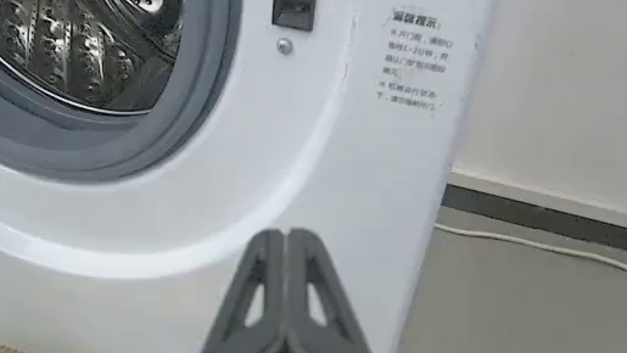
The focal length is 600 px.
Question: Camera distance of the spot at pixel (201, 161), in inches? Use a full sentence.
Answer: The camera is separated from the spot at pixel (201, 161) by 15.6 inches.

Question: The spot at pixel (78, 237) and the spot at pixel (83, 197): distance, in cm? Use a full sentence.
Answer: Between the spot at pixel (78, 237) and the spot at pixel (83, 197), the distance is 4.5 centimetres.

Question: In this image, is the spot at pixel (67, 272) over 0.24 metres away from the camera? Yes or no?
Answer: yes

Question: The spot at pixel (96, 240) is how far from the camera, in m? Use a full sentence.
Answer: Looking through the camera, the spot at pixel (96, 240) is about 0.471 metres away.

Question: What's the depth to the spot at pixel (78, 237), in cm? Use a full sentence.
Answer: In this image, the depth of the spot at pixel (78, 237) is roughly 47.7 centimetres.

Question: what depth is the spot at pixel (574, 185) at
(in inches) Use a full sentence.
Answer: From the viewpoint of this photo, the spot at pixel (574, 185) is 35.5 inches away.

